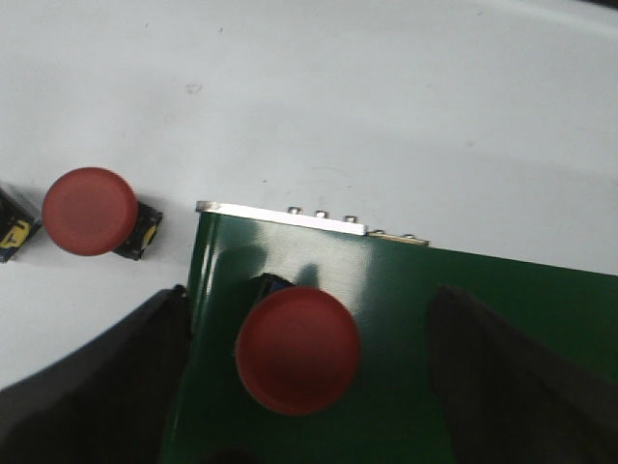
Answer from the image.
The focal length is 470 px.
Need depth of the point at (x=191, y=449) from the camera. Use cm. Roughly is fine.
Looks like 21 centimetres.
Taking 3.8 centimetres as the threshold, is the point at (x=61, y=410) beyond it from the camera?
Yes
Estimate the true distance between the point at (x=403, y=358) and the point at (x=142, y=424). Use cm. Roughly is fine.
I'd say 16 centimetres.
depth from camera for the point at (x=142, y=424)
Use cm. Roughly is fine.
Looks like 9 centimetres.
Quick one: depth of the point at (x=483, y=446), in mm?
About 93 millimetres.
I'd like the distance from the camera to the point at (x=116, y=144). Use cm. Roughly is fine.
The depth is 28 centimetres.
